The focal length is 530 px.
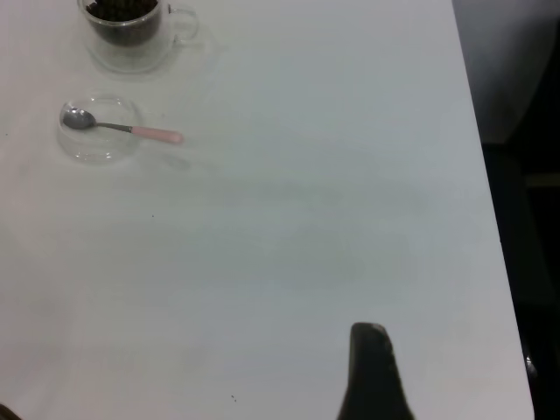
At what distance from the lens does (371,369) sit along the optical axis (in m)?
0.101

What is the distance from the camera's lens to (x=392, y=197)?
0.537m

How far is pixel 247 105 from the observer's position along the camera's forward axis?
1.913 ft

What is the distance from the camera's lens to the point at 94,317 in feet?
1.517

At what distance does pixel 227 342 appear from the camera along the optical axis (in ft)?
1.502

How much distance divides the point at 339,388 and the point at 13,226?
32.9 cm

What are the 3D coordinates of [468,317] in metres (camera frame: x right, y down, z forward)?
(0.173, 0.092, 0.481)

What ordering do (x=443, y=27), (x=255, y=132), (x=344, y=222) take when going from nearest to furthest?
(x=344, y=222) < (x=255, y=132) < (x=443, y=27)

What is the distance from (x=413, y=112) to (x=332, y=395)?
12.57 inches

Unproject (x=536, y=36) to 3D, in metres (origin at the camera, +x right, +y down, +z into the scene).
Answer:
(0.417, -0.286, 0.857)

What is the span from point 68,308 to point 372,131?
1.145ft

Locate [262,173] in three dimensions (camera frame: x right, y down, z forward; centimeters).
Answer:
(-1.4, -4.3, 54.2)

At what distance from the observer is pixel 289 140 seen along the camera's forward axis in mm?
564

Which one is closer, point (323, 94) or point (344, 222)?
point (344, 222)

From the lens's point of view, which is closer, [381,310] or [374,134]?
[381,310]

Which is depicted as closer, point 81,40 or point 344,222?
point 344,222

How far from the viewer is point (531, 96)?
0.929m

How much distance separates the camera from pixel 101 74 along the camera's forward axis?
591 mm

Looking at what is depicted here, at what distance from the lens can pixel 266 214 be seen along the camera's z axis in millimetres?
520

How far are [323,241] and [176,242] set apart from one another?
139 mm

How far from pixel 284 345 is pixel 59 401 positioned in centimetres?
18.6

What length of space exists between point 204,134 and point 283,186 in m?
0.104

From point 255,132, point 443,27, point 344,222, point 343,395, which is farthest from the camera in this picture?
point 443,27
